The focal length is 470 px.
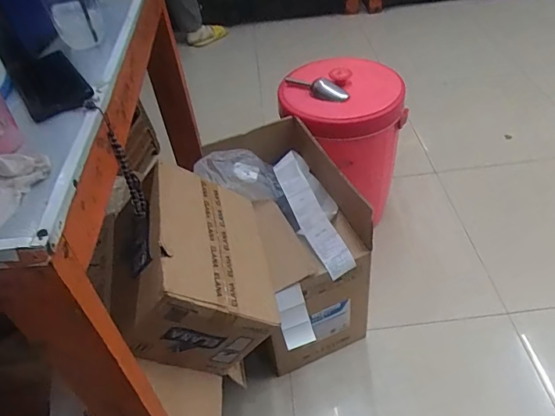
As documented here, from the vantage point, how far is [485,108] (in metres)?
2.25

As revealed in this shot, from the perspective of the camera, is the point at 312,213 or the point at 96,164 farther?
the point at 312,213

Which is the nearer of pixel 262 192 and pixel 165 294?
pixel 165 294

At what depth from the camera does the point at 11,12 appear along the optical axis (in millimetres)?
713

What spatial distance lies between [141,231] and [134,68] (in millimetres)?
322

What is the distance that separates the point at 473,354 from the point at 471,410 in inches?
5.32

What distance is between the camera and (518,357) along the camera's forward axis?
3.817 feet

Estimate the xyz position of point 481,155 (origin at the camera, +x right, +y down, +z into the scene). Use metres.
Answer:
(1.056, -0.274, 2.431)

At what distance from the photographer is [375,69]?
129.5 cm

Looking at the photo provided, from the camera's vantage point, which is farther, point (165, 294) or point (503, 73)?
point (503, 73)

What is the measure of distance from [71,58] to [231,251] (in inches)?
17.13

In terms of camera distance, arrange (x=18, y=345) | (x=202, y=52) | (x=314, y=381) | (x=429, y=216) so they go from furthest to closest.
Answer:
(x=202, y=52) > (x=429, y=216) > (x=314, y=381) > (x=18, y=345)

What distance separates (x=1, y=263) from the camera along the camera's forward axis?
1.367 ft

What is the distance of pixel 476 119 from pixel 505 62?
0.32m

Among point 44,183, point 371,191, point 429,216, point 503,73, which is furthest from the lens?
point 503,73

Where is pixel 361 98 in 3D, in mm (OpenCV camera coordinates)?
(221, -287, 1235)

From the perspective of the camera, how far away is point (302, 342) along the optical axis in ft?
3.24

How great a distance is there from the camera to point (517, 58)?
2074mm

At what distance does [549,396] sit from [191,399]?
84.7 centimetres

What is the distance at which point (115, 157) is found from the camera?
0.60 metres

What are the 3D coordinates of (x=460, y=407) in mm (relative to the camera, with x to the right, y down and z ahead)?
(446, 487, 1146)

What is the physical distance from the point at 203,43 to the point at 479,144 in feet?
5.33

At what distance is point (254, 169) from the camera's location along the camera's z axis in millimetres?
1146
